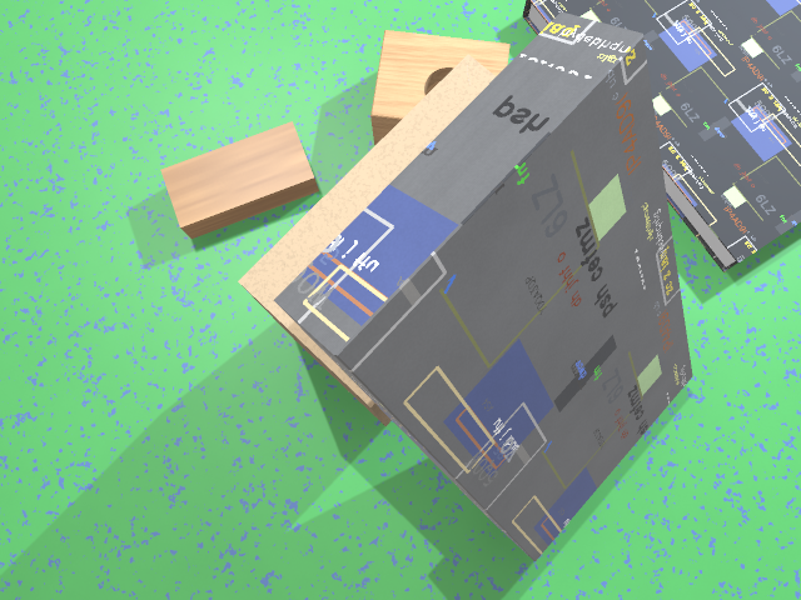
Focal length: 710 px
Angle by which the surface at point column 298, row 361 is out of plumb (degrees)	90
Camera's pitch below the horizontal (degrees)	77
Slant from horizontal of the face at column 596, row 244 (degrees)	60
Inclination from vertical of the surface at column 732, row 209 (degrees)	90
